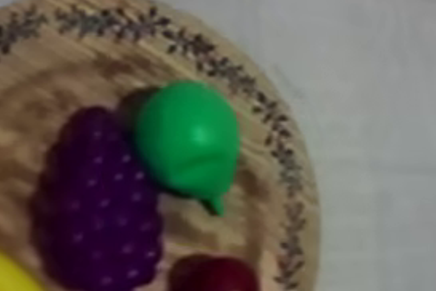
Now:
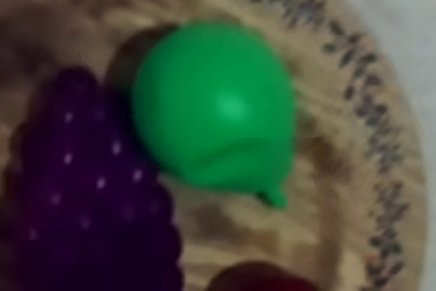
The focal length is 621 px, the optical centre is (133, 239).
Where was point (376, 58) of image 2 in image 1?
[286, 118]
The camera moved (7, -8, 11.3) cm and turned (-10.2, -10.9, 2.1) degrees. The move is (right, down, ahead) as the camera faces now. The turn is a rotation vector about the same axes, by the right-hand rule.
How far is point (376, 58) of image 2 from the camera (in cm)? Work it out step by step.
Same point in image 1: (286, 118)
Lens distortion: too large to triangulate
Estimated depth ≈ 28.4 cm
